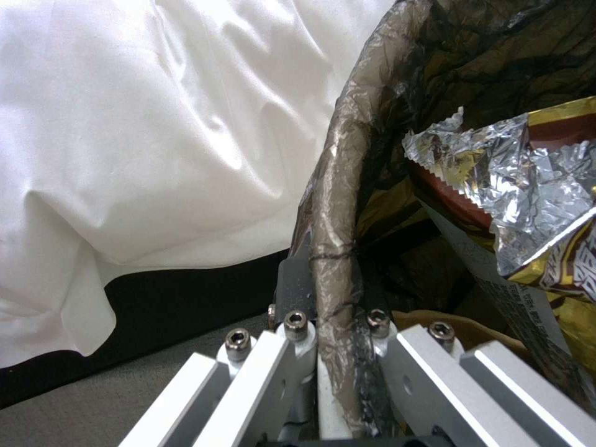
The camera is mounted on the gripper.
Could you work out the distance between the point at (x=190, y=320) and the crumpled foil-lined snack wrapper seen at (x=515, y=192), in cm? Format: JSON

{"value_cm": 36.9}

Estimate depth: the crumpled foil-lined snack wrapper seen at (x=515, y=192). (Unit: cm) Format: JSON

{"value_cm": 11.9}

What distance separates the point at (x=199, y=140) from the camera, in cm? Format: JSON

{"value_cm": 23.9}

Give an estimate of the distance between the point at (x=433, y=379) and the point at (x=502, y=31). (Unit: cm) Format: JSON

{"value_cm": 13.0}

